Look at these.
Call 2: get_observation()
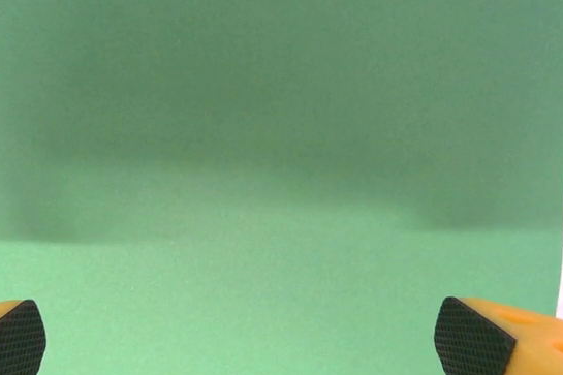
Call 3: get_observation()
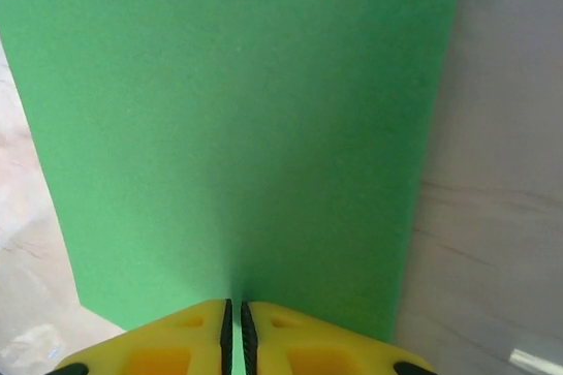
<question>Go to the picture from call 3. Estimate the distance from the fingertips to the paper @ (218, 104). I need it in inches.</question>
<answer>About 2.0 inches straight-line.</answer>
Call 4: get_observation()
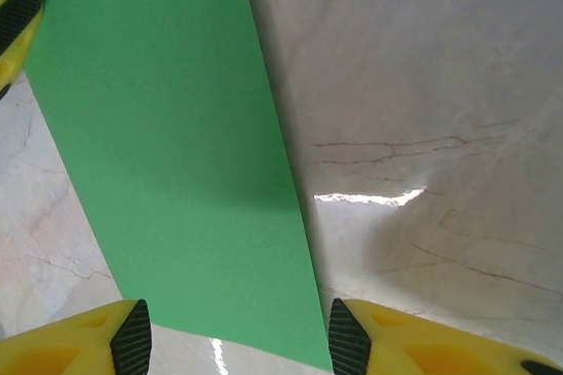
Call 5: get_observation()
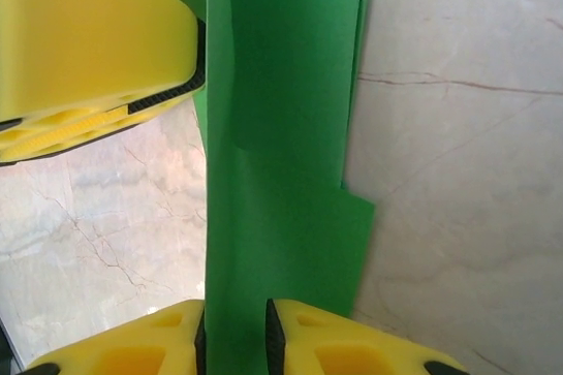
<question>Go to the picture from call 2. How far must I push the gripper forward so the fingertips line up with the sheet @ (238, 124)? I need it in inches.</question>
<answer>I'd say 1.2 inches.</answer>
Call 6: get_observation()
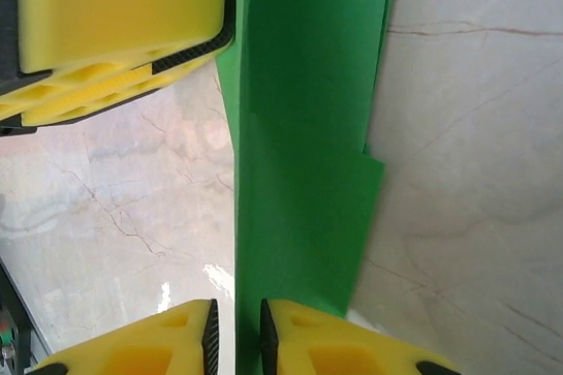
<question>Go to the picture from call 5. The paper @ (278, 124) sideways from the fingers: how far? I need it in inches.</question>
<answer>Just about 0.4 inches right.</answer>
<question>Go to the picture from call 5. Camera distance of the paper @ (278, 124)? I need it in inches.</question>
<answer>Looks like 3.8 inches.</answer>
